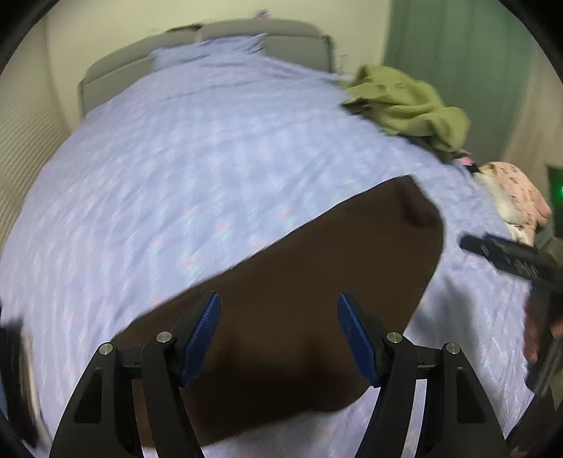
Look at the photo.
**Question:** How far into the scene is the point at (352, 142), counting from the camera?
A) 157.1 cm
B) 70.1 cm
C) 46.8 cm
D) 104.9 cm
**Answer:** C)

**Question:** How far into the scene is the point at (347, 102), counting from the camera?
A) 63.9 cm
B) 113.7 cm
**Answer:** A)

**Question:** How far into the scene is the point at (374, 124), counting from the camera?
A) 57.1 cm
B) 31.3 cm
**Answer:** A)

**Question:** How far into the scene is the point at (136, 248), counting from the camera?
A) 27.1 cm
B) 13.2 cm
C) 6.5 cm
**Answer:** A)

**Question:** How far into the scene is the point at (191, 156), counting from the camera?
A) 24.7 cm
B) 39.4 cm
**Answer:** B)

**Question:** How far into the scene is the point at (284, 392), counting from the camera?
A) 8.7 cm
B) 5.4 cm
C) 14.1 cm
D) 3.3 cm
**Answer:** C)

